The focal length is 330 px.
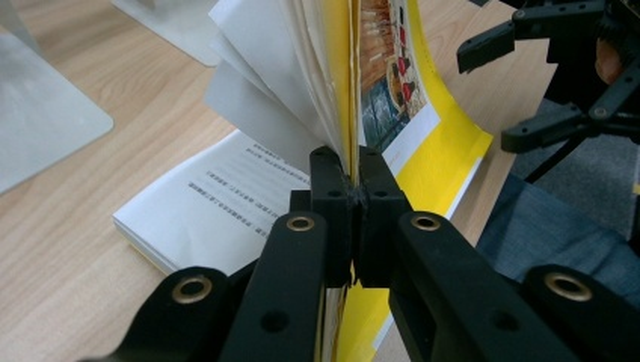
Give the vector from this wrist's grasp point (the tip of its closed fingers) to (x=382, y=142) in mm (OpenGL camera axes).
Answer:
(22, 22, -55)

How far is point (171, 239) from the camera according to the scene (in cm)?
18.9

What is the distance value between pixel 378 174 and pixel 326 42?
4.2 centimetres

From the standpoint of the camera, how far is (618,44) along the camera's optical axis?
0.196 metres

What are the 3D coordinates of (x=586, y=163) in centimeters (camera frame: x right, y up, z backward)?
(92.3, 6.1, -112.6)

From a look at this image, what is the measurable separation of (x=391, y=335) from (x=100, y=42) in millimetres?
312

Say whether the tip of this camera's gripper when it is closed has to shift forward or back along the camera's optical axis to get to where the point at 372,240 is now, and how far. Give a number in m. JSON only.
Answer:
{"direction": "back", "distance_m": 0.025}

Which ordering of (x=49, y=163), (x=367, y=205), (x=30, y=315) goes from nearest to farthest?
1. (x=367, y=205)
2. (x=30, y=315)
3. (x=49, y=163)

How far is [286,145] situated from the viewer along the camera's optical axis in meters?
0.140

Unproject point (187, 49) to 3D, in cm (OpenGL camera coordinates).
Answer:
(-11.4, 11.4, -28.0)

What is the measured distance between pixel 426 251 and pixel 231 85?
11.3 cm

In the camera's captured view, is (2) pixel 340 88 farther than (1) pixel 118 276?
No

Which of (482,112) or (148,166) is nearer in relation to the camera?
(148,166)

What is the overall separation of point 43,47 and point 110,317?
227 mm

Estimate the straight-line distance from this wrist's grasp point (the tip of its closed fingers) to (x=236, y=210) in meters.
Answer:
0.116

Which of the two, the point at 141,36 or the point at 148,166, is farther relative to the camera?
the point at 141,36

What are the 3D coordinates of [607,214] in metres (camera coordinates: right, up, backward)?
(0.899, -0.105, -1.017)

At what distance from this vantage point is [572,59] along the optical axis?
22.8 centimetres

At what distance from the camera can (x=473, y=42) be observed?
228 millimetres

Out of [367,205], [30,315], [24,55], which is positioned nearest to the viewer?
[367,205]

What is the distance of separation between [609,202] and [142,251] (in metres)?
1.343

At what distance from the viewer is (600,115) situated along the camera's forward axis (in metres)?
0.176

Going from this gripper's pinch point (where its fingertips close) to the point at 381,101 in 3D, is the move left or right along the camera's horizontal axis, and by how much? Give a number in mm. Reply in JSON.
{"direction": "right", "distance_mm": 21}

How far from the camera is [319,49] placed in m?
0.098

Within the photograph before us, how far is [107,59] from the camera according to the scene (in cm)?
26.1

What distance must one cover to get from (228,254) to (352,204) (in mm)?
121

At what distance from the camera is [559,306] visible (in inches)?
2.16
